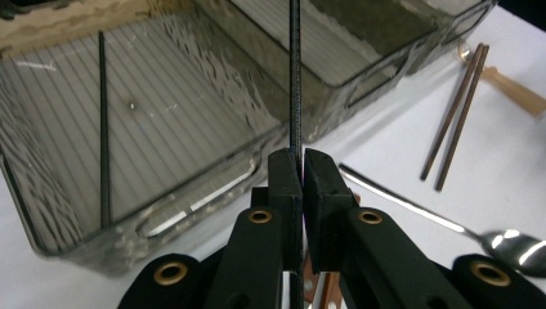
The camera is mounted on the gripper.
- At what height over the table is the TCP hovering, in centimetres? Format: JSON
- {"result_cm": 12}
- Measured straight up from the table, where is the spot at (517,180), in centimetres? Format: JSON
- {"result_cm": 0}
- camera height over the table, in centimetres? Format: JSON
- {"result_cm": 22}
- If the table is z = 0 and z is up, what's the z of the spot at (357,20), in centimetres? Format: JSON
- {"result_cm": 2}
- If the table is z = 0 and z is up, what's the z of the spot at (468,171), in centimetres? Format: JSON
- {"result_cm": 0}
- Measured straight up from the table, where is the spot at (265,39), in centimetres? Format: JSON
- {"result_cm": 7}
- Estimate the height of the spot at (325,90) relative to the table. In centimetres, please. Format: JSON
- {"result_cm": 7}
